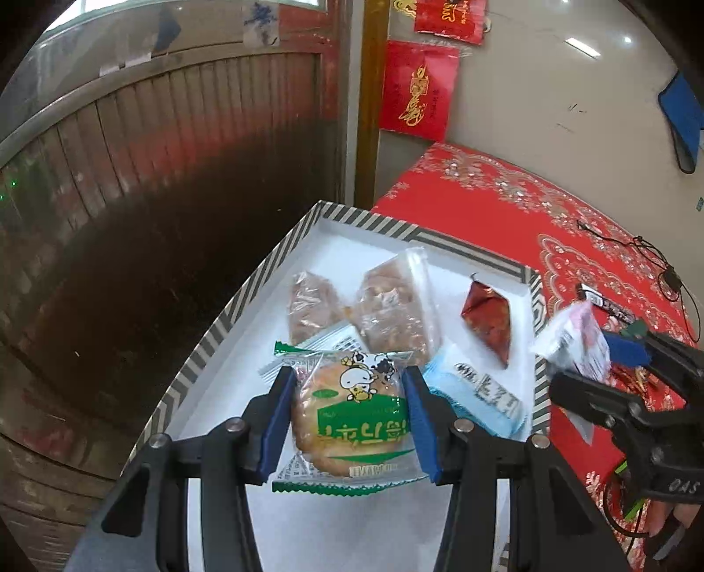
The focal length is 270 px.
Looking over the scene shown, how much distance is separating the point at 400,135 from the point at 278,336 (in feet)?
2.11

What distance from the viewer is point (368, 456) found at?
0.300 feet

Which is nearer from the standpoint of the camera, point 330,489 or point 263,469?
point 263,469

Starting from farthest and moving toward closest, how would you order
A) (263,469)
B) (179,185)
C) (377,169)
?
(377,169) → (179,185) → (263,469)

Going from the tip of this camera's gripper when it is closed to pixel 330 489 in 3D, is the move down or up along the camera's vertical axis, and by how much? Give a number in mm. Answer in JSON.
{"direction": "down", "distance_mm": 37}

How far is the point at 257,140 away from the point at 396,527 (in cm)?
46.9

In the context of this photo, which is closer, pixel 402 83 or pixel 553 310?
pixel 553 310

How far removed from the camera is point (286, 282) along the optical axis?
221mm

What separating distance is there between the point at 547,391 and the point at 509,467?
4.47 inches

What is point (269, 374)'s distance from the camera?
142 millimetres

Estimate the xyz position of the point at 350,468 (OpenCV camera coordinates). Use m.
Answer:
(0.001, 0.063, 0.089)

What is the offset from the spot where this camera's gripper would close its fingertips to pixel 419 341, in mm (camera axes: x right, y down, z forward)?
(46, -10, 38)

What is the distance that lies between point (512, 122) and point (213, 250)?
2.259 ft

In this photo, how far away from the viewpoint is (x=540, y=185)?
1.482 feet

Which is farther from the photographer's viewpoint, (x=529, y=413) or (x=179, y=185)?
(x=179, y=185)

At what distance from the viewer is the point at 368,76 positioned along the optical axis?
44.7 centimetres

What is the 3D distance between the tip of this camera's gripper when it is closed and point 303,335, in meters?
0.05

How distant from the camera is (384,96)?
528 millimetres

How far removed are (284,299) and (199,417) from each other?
0.369 feet

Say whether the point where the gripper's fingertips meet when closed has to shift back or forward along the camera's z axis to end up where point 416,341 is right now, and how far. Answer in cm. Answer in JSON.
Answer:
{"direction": "forward", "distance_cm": 3.7}

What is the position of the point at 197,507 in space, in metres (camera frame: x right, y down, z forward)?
(-0.093, 0.126, 0.112)

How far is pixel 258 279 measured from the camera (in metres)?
0.19

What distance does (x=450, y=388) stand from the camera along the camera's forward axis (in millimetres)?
147

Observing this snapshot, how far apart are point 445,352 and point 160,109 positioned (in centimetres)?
35.0

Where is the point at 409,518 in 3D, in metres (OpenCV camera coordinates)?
(0.037, 0.127, 0.119)

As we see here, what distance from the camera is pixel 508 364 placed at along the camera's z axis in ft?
0.61

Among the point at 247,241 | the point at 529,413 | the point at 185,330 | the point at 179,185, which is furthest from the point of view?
the point at 247,241
